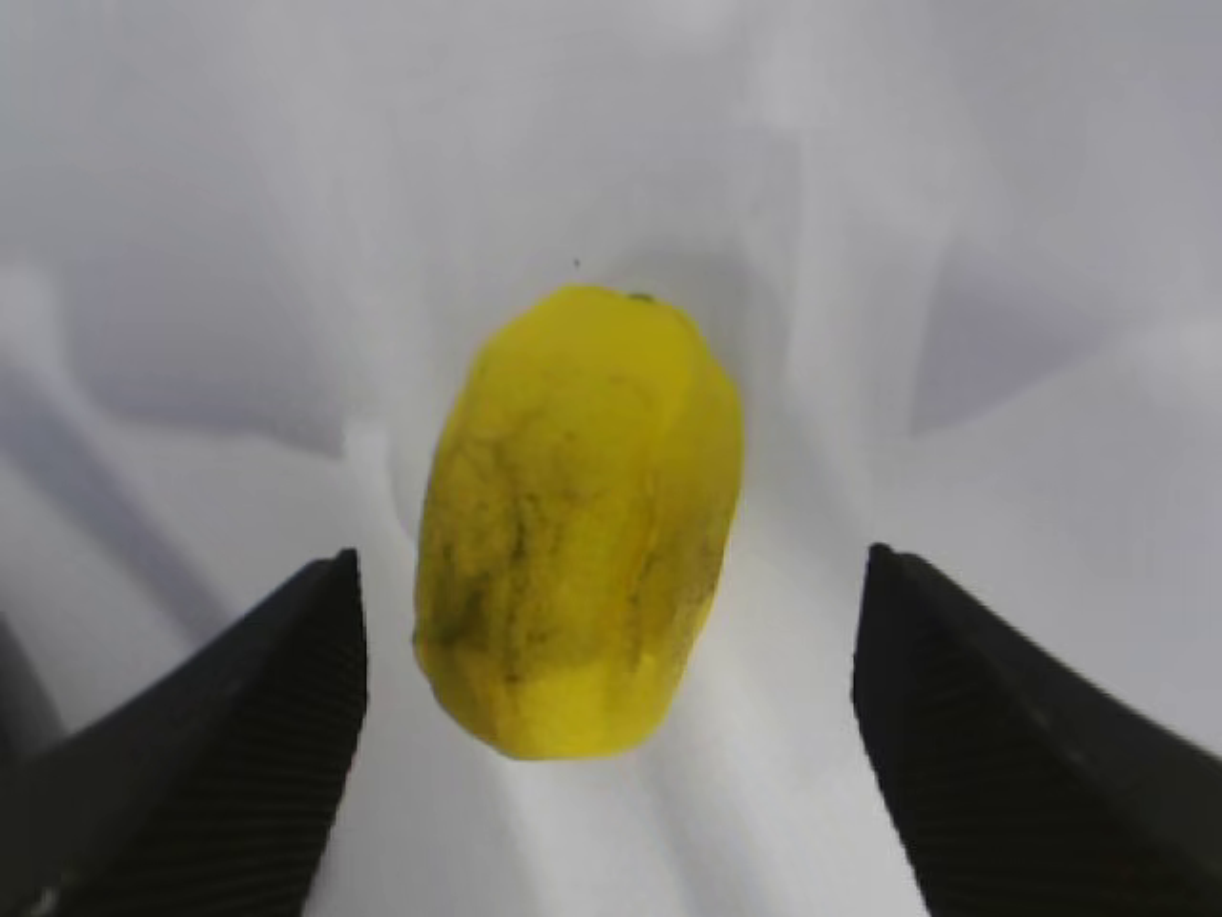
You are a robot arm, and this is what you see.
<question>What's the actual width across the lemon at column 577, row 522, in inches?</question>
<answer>About 1.7 in across.</answer>
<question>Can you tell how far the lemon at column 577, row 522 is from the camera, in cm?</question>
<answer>I'd estimate 11.4 cm.</answer>
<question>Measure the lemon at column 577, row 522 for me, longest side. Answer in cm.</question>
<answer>I'd say 6.4 cm.</answer>
